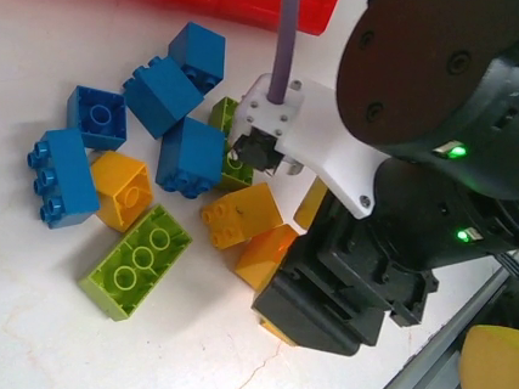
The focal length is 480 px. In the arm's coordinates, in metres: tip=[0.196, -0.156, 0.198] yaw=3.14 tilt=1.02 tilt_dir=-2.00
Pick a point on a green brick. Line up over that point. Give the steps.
Green brick: pixel (130, 272)
Spot straight below the gripper: (14, 382)
Gap right in the picture ≈ 0.049 m
Gap up in the picture ≈ 0.056 m
Picture right, in the arm's axes = (cos(yaw), sin(yaw)) = (cos(3.14), sin(3.14)) = (-1.000, 0.002)
Picture up, in the arm's axes = (-sin(yaw), cos(yaw)) = (-0.002, -1.000)
Move = gap right × picture right + gap up × picture up = 0.049 × (-1.000, 0.002) + 0.056 × (-0.002, -1.000) = (-0.049, -0.056) m
Target = tip + move = (0.196, -0.156) + (-0.049, -0.056) = (0.147, -0.212) m
Length of the move = √((-0.049)² + (-0.056)²) = 0.074 m
Lined up before moving (within 0.02 m)? 0.074 ≥ 0.02, so no
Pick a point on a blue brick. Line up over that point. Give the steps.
Blue brick: pixel (57, 158)
Spot straight below the gripper: (14, 382)
Gap right in the picture ≈ -0.003 m
Gap up in the picture ≈ 0.108 m
Picture right, in the arm's axes = (cos(yaw), sin(yaw)) = (cos(3.14), sin(3.14)) = (-1.000, 0.002)
Picture up, in the arm's axes = (-sin(yaw), cos(yaw)) = (-0.002, -1.000)
Move = gap right × picture right + gap up × picture up = -0.003 × (-1.000, 0.002) + 0.108 × (-0.002, -1.000) = (0.003, -0.108) m
Target = tip + move = (0.196, -0.156) + (0.003, -0.108) = (0.199, -0.264) m
Length of the move = √(0.003² + (-0.108)²) = 0.108 m
Lined up before moving (within 0.02 m)? 0.108 ≥ 0.02, so no
